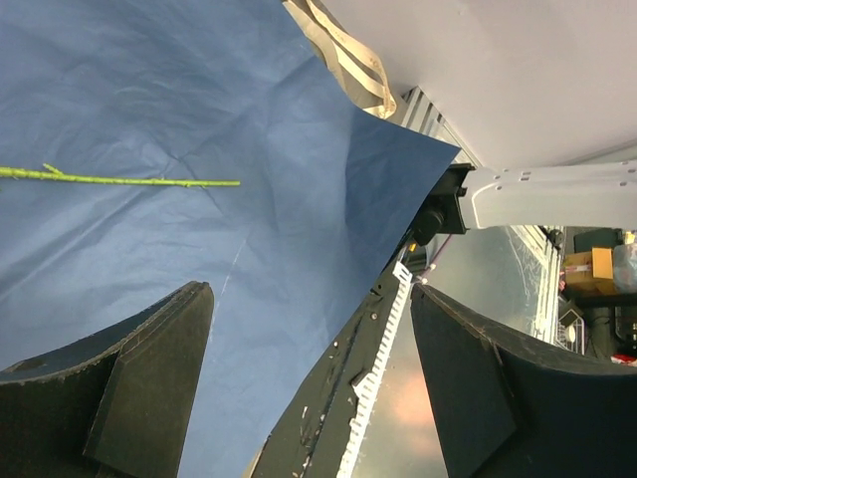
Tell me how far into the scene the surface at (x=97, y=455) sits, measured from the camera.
It's 2.8 in away.
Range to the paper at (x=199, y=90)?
Approximately 17.3 in.
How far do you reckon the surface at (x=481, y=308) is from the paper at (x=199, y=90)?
23.0 in or so.
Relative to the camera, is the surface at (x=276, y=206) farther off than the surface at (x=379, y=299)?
No.
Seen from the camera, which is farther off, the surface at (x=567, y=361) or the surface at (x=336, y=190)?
It's the surface at (x=336, y=190).
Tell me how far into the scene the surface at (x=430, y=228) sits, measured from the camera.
About 18.8 in from the camera.
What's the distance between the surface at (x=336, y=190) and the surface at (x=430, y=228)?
Roughly 5.2 in in a straight line.
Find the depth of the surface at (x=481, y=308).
About 27.7 in.
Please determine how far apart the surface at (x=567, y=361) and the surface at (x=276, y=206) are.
Around 16.5 in, point to point.
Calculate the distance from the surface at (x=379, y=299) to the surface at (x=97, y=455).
Roughly 19.4 in.
